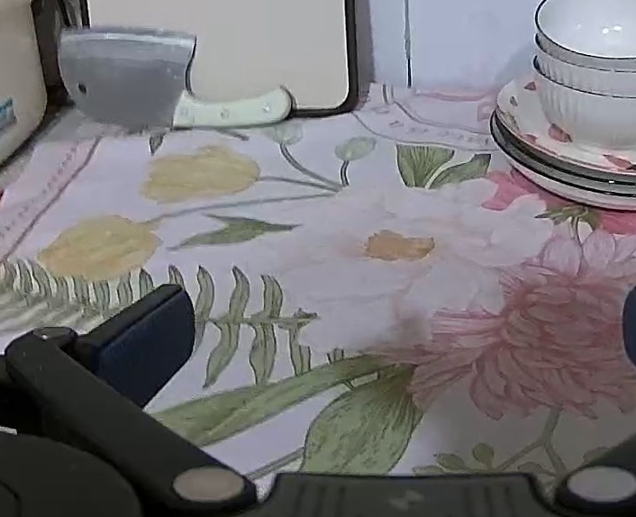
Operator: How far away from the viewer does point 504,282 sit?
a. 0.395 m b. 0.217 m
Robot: a
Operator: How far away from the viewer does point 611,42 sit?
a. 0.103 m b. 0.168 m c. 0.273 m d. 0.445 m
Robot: d
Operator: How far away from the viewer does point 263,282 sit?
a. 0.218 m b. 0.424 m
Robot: b
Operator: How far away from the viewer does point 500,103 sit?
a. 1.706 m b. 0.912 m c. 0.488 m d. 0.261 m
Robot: c
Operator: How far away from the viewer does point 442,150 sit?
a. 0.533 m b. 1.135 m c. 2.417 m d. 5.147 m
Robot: a
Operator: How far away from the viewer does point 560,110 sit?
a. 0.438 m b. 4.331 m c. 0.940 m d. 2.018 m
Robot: a
